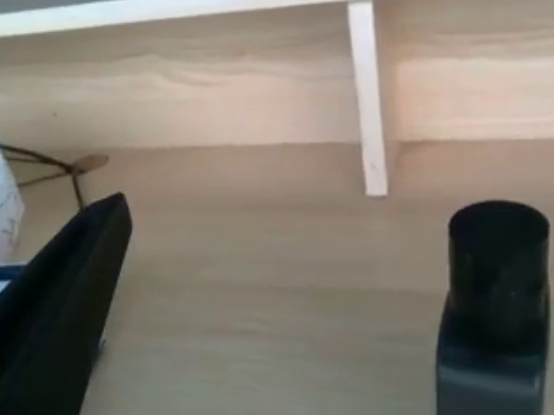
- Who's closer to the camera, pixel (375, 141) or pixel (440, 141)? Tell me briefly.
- Looking at pixel (375, 141) and pixel (440, 141), the camera sits closer to pixel (375, 141).
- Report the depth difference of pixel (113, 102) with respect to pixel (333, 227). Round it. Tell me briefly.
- Behind pixel (333, 227), at a greater camera distance, sits pixel (113, 102), by 19 centimetres.
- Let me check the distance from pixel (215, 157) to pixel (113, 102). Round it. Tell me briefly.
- The distance separating pixel (215, 157) and pixel (113, 102) is roughly 13 centimetres.
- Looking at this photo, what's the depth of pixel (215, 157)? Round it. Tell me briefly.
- The range from the camera to pixel (215, 157) is 59 centimetres.
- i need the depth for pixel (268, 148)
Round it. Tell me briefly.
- Pixel (268, 148) sits 58 centimetres from the camera.
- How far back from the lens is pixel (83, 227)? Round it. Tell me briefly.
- The distance from the camera to pixel (83, 227) is 11 centimetres.
